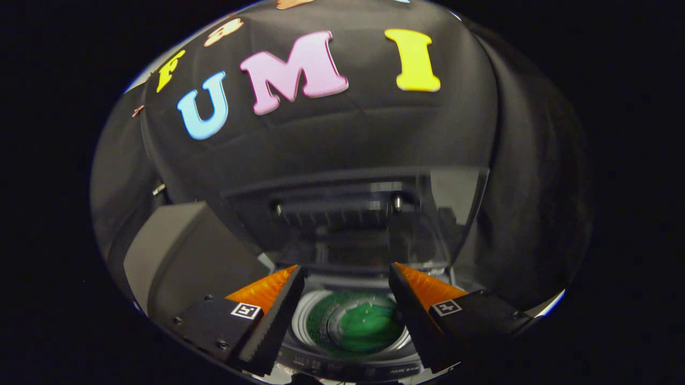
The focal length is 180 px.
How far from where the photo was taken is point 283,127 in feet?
1.933

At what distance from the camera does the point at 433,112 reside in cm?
52.9

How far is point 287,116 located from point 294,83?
15.6 centimetres

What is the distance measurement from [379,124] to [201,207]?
0.610 metres

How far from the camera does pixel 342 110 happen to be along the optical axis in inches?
21.70

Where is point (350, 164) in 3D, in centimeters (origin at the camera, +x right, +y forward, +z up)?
(1.3, 68.9, 15.9)

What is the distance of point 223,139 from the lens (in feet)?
1.981

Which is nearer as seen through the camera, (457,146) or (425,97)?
(425,97)

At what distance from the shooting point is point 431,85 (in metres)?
0.456

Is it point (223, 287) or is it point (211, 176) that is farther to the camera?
point (211, 176)

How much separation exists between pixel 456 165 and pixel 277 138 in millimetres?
774

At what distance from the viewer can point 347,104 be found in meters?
0.533

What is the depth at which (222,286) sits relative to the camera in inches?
9.11

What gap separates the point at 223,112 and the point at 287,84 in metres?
0.321

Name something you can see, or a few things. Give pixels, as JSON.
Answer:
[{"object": "transparent lid", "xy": [374, 214]}, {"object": "washing machine", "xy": [348, 331]}, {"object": "grey box-like block", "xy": [181, 251]}]

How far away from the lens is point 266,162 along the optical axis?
0.683 meters

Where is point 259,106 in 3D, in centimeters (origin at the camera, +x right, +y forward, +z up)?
(-34.2, 52.4, 41.6)

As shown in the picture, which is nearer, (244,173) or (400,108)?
(400,108)
